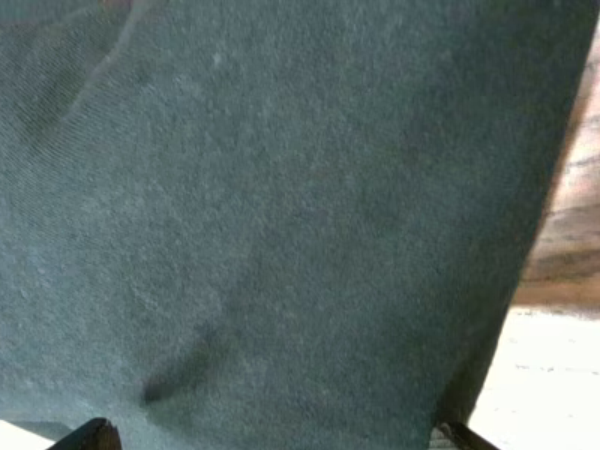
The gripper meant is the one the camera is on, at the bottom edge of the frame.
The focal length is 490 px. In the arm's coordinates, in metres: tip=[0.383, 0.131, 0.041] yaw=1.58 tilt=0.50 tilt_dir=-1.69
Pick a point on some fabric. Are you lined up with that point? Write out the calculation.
Fabric: at (168, 216)
Going straight down, the gripper lands at: (341, 359)
Error right in the picture ≈ -0.052 m
Error up in the picture ≈ 0.031 m
Picture right, in the arm's axes = (cos(yaw), sin(yaw)) = (cos(1.58), sin(1.58)) = (-0.009, 1.000)
Picture up, in the arm's axes = (-sin(yaw), cos(yaw)) = (-1.000, -0.009)
Move = error right · picture right + error up · picture up = -0.052 · (-0.009, 1.000) + 0.031 · (-1.000, -0.009) = (-0.031, -0.052) m
New position = tip + move = (0.383, 0.131) + (-0.031, -0.052) = (0.352, 0.079) m
Distance to move = √((-0.031)² + (-0.052)²) = 0.061 m
Lined up (within 0.02 m)? 0.061 ≥ 0.02, so no
